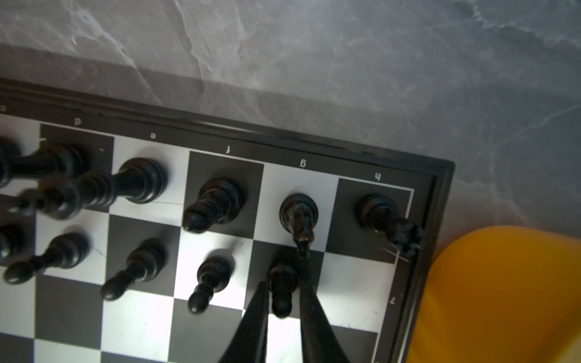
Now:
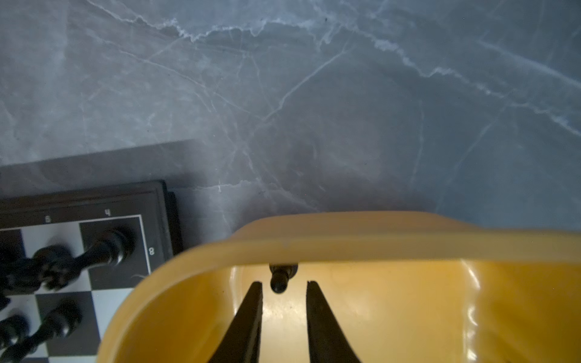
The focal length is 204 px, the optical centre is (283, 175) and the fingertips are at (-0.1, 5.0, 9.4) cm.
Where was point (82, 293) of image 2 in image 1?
[313, 253]
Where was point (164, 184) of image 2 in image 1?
[451, 166]
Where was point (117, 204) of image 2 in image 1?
[393, 171]
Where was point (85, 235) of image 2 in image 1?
[339, 192]
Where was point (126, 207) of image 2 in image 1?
[401, 177]
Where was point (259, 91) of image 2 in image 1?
[528, 102]
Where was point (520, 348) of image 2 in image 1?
out of view
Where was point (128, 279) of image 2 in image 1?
[372, 251]
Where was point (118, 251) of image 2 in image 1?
[389, 223]
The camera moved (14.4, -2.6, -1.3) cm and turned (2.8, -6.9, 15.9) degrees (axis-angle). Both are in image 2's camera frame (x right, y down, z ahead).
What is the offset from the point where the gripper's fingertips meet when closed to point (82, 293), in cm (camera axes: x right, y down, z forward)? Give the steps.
In image 1: (313, 253)
Lens distortion: small
Corrected for the turn = (313, 253) rotated by (-2.8, 6.9, -15.9) degrees = (362, 252)
Disparity in x = 362 - 82 = 280 px
Pixels from centre = 362 - 283 = 79 px
Depth = (focal length * move right - pixels from centre * move ahead) / disparity = (204 * 14.4 - 79 * (-1.3)) / 280 = (2937.6 - (-102.7)) / 280 = 3040.3 / 280 = 10.9 cm
Right of the camera ≈ -10.8 cm
Down from the camera ≈ 5.9 cm
From the fingertips = (right, down, depth) - fingertips = (-10.8, 5.9, 10.9) - (-0.1, 5.0, 9.4) = (-10.7, 0.9, 1.5) cm
If I closed now, would that point be between the fingertips? no
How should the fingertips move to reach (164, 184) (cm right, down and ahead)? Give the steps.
In image 1: (451, 166)
Lens distortion: small
Corrected for the turn = (451, 166) rotated by (-2.8, 6.9, -15.9) degrees = (486, 121)
Disparity in x = 486 - 164 = 322 px
Pixels from centre = 486 - 283 = 203 px
Depth = (focal length * move right - pixels from centre * move ahead) / disparity = (204 * 14.4 - 203 * (-1.3)) / 322 = (2937.6 - (-263.9)) / 322 = 3201.5 / 322 = 9.9 cm
Right of the camera = (x - centre x) * depth / focal length = (164 - 283) * 9.9 / 204 = -5.8 cm
Down from the camera = (y - centre y) * depth / focal length = (184 - 175) * 9.9 / 204 = 0.4 cm
From the fingertips = (right, down, depth) - fingertips = (-5.8, 0.4, 9.9) - (-0.1, 5.0, 9.4) = (-5.7, -4.6, 0.5) cm
If I closed now, would that point be between the fingertips? no
